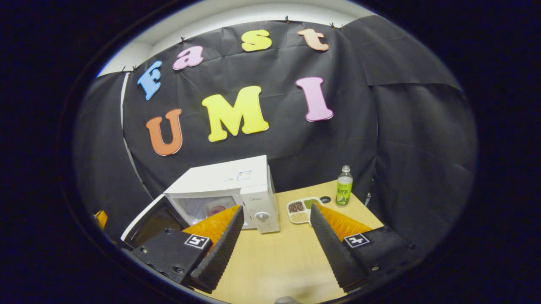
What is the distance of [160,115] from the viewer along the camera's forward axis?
589 millimetres

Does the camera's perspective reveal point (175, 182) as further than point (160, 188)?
No

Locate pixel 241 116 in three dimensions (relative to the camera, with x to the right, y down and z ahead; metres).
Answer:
(-0.176, -0.248, 0.720)

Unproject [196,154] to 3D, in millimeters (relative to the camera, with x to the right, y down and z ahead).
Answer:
(-465, -6, 736)

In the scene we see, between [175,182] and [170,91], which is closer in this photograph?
[175,182]

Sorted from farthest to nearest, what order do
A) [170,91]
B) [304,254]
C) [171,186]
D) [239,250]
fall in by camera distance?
[170,91] → [171,186] → [239,250] → [304,254]

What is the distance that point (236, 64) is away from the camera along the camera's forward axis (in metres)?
0.61

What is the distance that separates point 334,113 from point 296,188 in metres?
0.58

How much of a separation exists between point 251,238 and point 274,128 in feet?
2.06

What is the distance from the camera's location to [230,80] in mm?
644

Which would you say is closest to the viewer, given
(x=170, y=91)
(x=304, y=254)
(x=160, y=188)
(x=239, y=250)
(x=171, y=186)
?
(x=304, y=254)

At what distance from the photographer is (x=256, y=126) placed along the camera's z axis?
0.74 metres

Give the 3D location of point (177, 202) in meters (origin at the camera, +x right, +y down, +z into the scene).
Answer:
(-0.376, 0.208, 0.405)

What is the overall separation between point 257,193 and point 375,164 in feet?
3.08

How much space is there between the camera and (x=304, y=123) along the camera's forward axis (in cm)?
72.8

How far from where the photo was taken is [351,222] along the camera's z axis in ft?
0.30

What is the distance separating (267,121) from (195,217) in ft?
2.21

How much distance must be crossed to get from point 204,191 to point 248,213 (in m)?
0.17

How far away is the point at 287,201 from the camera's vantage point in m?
0.64

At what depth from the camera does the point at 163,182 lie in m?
0.73

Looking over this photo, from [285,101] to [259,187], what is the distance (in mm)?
562

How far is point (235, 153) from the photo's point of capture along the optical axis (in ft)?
2.54

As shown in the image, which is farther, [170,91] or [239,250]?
[170,91]
